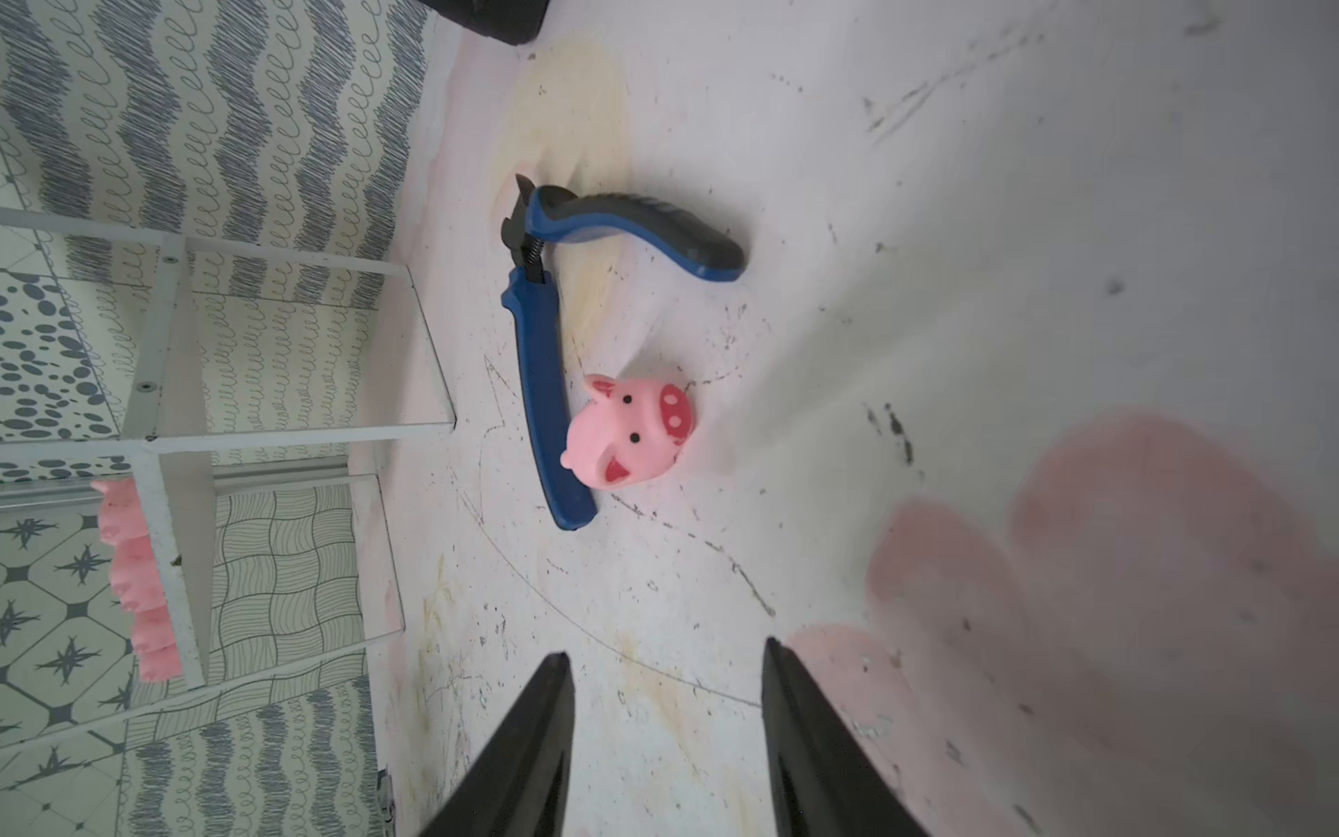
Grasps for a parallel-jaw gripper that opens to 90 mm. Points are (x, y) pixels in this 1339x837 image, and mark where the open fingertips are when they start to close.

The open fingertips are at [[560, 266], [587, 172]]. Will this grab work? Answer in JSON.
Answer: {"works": true}

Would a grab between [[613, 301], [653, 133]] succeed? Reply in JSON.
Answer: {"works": true}

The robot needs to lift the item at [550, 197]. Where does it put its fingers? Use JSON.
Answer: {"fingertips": [[628, 275], [647, 163]]}

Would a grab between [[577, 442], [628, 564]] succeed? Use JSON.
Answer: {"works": false, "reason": "slips"}

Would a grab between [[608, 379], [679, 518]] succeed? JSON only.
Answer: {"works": true}

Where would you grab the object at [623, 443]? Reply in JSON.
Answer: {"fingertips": [[604, 360], [691, 536]]}

